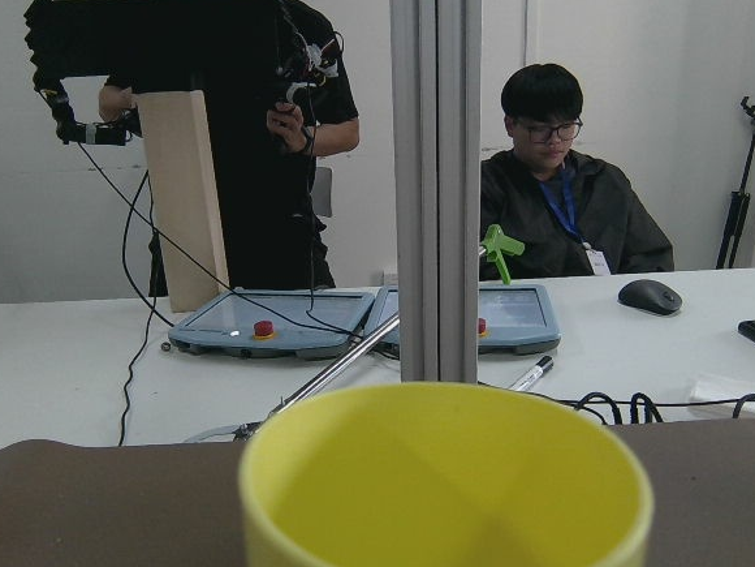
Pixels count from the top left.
Which of the yellow cup seen at (448, 485) or the computer mouse seen at (647, 295) leaves more empty space between itself and the top of the image?
Answer:
The yellow cup
Going straight to the yellow cup seen at (448, 485) from the computer mouse seen at (647, 295), does the wrist move toward the image's right or left side?
Answer:
Left
Sweeping your gaze from the left side of the picture, which of the computer mouse seen at (647, 295) or the yellow cup seen at (448, 485) would you notice earlier?
Answer:
The yellow cup
Compared with the yellow cup seen at (448, 485), does the computer mouse seen at (647, 295) have more room between it and the photo's bottom edge?
Answer:
Yes
